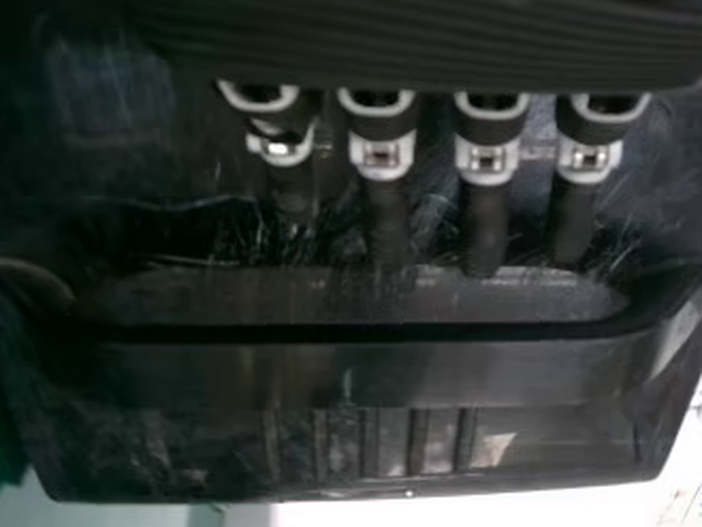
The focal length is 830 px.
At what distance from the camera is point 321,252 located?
220 millimetres

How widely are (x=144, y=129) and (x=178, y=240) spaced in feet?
0.110

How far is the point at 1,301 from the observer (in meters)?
0.228

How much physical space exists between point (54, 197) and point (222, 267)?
49mm

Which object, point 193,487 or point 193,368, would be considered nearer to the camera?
point 193,368

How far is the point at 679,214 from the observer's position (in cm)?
21.4

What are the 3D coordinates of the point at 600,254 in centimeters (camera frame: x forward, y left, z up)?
(22.1, -6.8, 0.2)

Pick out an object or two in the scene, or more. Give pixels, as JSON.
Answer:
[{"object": "handle", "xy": [361, 361]}]

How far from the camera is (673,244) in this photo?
220mm

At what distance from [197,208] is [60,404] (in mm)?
94

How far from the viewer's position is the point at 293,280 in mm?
224

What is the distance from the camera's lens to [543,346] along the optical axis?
0.712 ft

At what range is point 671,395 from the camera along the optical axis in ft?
0.851

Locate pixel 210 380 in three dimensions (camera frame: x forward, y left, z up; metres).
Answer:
(0.213, 0.037, -0.030)

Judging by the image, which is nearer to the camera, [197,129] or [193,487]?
[197,129]

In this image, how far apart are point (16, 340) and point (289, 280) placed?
8.7 cm

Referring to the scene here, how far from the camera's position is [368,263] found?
0.726 feet
